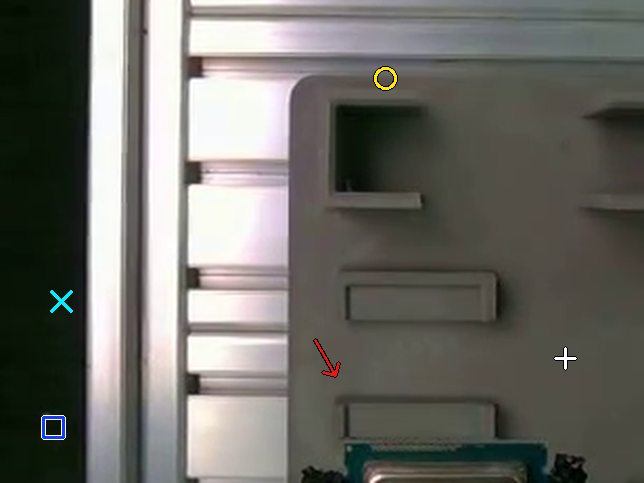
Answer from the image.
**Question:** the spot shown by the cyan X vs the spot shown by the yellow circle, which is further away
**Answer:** From the camera's viewpoint, the farther of the spot shown by the cyan X and the spot shown by the yellow circle is the spot shown by the cyan X.

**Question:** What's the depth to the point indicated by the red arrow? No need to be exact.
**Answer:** Looking through the camera, the point indicated by the red arrow is about 31 centimeters away.

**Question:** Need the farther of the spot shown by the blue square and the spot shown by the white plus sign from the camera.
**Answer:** Of the spot shown by the blue square and the spot shown by the white plus sign, the one sitting further away is the spot shown by the blue square.

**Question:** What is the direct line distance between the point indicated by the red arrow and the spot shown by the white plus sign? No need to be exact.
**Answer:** Between the point indicated by the red arrow and the spot shown by the white plus sign, the distance is 9 centimeters.

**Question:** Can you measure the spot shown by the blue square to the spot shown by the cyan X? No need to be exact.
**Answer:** The estimated distance from the spot shown by the cyan X to the spot shown by the blue square is 18 centimeters.

